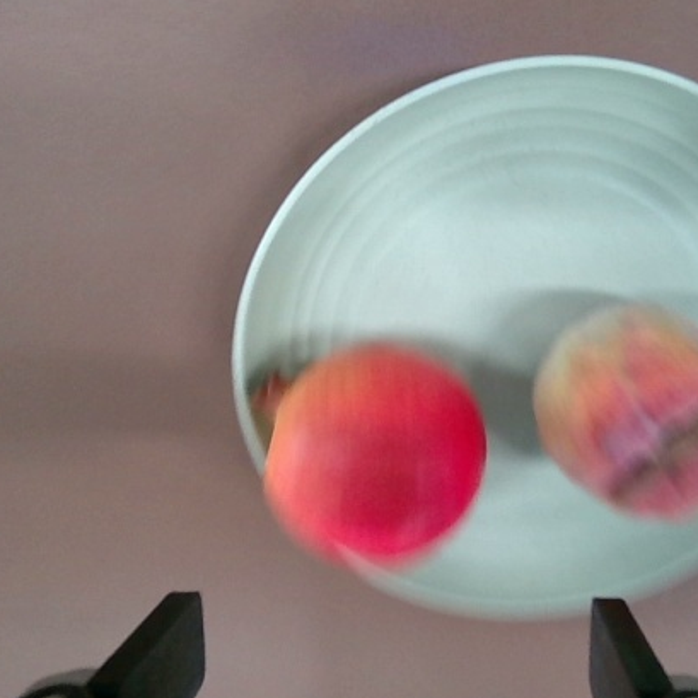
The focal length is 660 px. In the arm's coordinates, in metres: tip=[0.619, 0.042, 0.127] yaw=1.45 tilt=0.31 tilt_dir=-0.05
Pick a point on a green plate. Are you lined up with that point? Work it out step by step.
Green plate: pixel (543, 166)
Where the gripper would land: (406, 492)
Offset right in the image: about 0.050 m
Offset up in the image: about 0.092 m
Image right, in the arm's axes = (cos(yaw), sin(yaw)) = (cos(1.45), sin(1.45)) = (0.121, 0.993)
Image up, in the arm's axes = (-sin(yaw), cos(yaw)) = (-0.993, 0.121)
Move = offset right * image right + offset up * image up = 0.050 * (0.121, 0.993) + 0.092 * (-0.993, 0.121) = (-0.085, 0.061) m
New position = tip + move = (0.619, 0.042) + (-0.085, 0.061) = (0.534, 0.103) m
Length of the move = sqrt((-0.085)^2 + 0.061^2) = 0.105 m
Lined up (within 0.02 m)? 0.105 >= 0.02, so no
